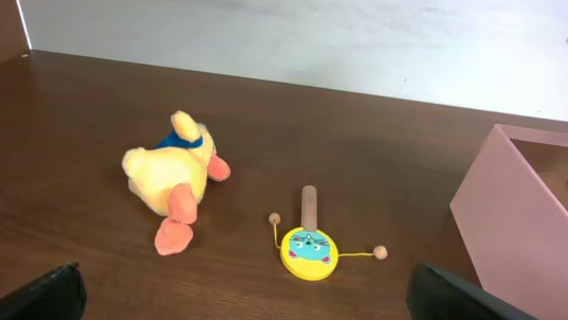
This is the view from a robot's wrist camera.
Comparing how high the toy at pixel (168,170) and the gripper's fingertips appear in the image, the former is higher.
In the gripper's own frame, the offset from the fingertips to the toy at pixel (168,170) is 0.071 m to the left, 0.070 m down and 0.199 m forward.
